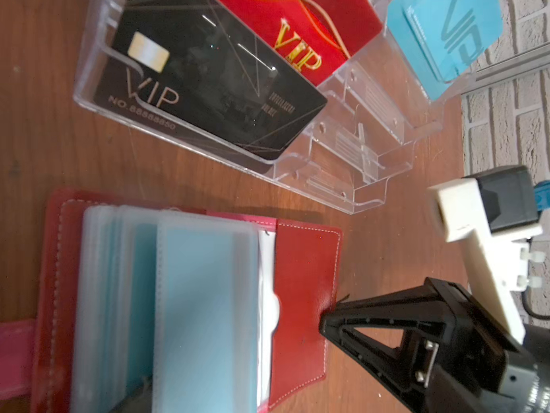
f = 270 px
**If the red card at pixel (295, 28) were turned to face the black card at pixel (208, 95), would it be facing to the left or right in the photo?**
Left

**If the black card at pixel (208, 95) were pushed sideways until it fit snugly against the red card at pixel (295, 28), which way would it travel in the photo, left or right?**
Right

